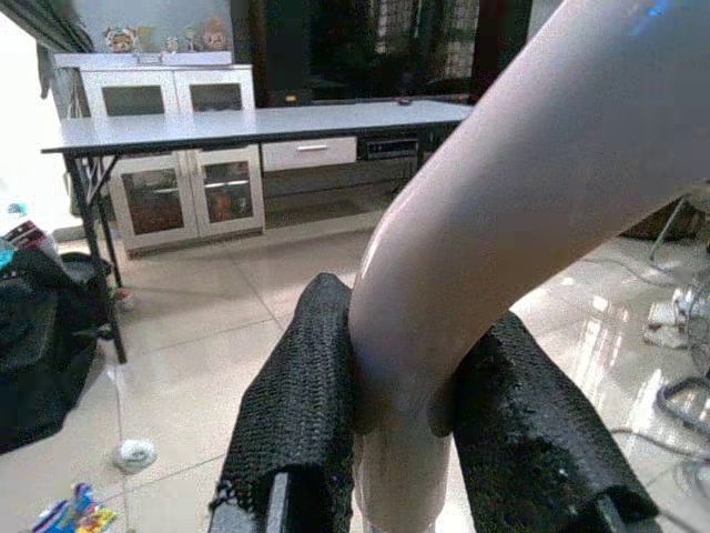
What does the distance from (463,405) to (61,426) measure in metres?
1.367

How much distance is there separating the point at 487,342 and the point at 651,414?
1.346 meters

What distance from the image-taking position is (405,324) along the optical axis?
0.067 metres

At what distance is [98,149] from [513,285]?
1300 millimetres

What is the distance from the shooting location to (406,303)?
6.5 centimetres

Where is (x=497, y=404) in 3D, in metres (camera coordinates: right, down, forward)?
(0.019, 0.020, 0.062)

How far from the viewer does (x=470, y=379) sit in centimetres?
7.2

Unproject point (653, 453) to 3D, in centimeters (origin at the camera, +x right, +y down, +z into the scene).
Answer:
(68.6, 44.2, 103.9)

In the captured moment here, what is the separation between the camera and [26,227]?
141.4 cm

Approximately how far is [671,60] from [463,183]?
0.035 meters

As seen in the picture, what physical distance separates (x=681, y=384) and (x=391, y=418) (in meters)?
1.492

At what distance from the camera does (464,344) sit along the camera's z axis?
6.8 cm

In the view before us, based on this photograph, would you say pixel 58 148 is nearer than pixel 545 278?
No

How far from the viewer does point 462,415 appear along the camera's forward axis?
0.239 feet

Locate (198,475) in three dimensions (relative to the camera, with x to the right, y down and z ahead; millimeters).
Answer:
(-353, 476, 1001)

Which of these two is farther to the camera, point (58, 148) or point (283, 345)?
point (58, 148)

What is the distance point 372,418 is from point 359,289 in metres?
0.022

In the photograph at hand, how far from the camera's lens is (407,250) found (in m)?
0.063

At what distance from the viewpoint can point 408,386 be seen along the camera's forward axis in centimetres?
7.3

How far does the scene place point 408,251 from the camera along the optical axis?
0.062m

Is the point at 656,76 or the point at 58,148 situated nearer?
the point at 656,76
